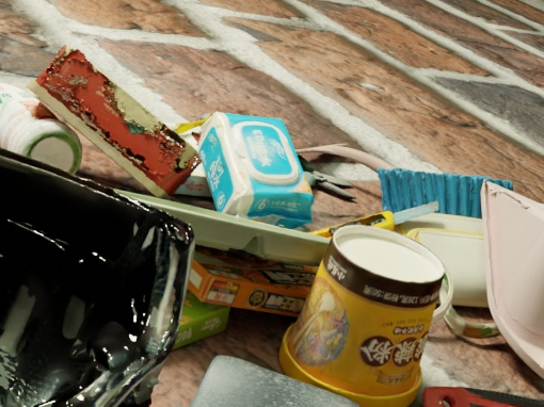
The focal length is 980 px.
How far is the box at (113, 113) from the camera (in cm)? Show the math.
Edge pixels: (48, 64), (185, 180)
Actual size ≈ 17.8 cm
Size in the image = √((185 - 48)² + (180 - 64)²) = 180 px
Depth = focal length · actual size / size in the image = 980 · 17.8 / 180 = 96.9 cm
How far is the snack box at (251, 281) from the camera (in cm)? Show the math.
Edge pixels: (189, 271), (307, 295)
Actual size ≈ 10.3 cm
Size in the image = √((307 - 189)² + (295 - 271)²) = 120 px
Depth = focal length · actual size / size in the image = 980 · 10.3 / 120 = 84.1 cm
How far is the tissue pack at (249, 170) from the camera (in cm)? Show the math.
Edge pixels: (257, 116), (257, 221)
Actual size ≈ 10.9 cm
Size in the image = 221 - 116 = 105 px
Depth = focal length · actual size / size in the image = 980 · 10.9 / 105 = 101.7 cm
